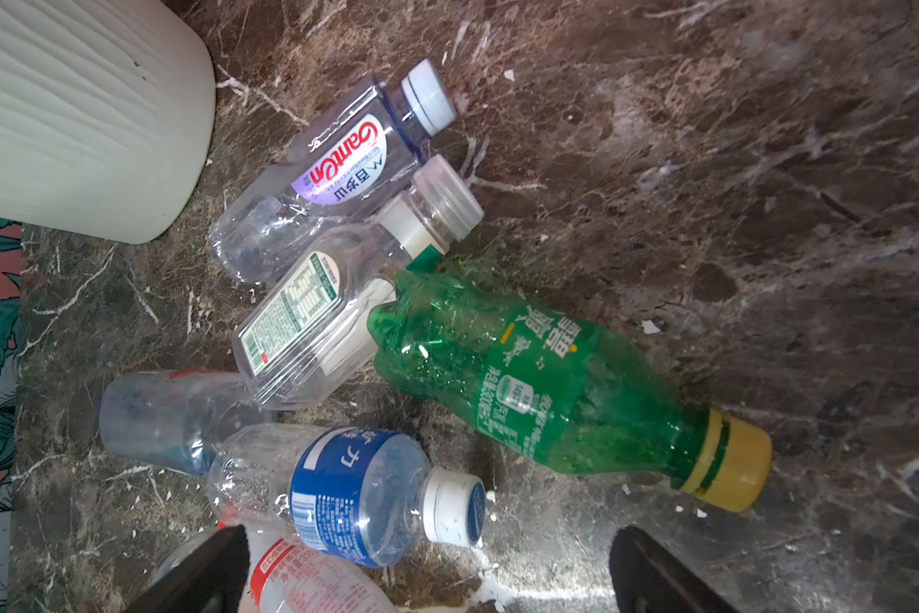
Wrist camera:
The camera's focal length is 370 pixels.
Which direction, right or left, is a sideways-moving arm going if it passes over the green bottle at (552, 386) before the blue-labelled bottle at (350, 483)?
Left.
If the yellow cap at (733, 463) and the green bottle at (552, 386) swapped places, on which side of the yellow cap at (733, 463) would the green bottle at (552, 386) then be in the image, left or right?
Right.
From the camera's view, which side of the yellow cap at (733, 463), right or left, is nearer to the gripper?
Left.
